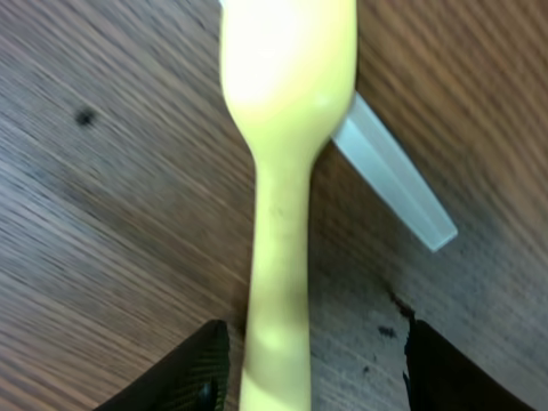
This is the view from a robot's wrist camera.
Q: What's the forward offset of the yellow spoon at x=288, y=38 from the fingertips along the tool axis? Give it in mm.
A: about 7 millimetres
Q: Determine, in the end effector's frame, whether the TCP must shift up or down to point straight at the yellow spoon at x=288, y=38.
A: up
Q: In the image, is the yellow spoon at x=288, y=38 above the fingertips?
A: yes
